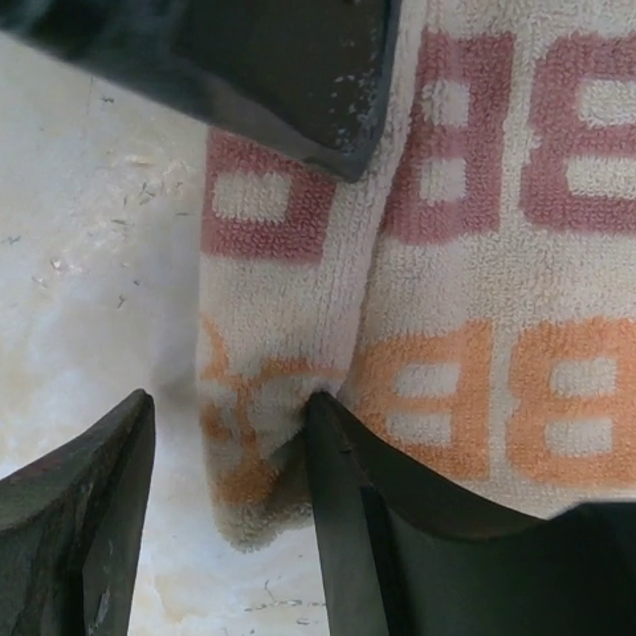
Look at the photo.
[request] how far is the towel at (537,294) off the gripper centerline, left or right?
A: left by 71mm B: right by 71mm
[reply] B
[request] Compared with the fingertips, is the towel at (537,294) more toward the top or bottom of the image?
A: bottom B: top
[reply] B
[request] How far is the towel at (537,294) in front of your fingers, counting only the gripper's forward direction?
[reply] 9mm
